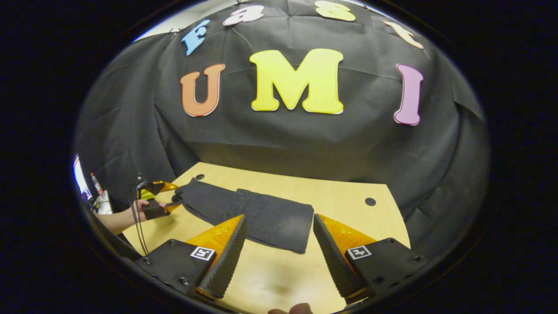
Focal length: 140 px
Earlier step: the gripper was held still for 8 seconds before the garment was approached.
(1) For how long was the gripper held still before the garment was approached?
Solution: The gripper was held still for 8 seconds.
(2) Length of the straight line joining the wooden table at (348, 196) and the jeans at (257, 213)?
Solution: around 40.1cm
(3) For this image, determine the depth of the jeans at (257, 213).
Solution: around 45.7cm
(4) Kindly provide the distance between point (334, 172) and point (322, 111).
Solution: around 33.1cm
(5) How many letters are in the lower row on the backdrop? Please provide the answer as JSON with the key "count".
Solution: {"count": 3}
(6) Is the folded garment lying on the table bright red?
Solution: No, the garment on the table is dark, close to black.
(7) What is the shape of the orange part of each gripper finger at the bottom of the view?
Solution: Pointed and roughly triangular
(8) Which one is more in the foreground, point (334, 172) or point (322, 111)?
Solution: point (322, 111)
